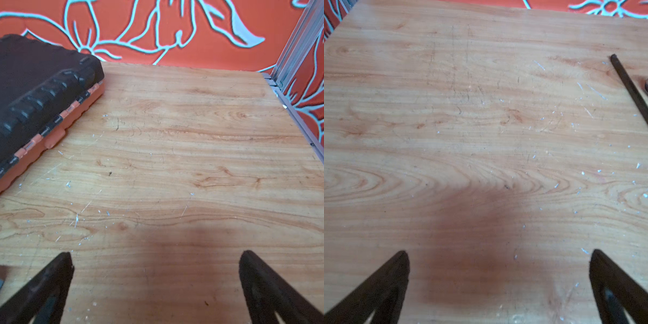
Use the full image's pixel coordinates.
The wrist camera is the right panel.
The surface at <585, 93> lies at roughly 22.8 cm from the camera.
The estimated depth of the surface at <545, 234> from the camera is 15.7 cm.
Checking the surface at <458, 46> against the surface at <467, 173>, the farther from the camera turns out to be the surface at <458, 46>.
The surface at <362, 181> appears at a camera distance of 18.3 cm.
Judging by eye, the surface at <643, 31> is 29.1 cm from the camera.
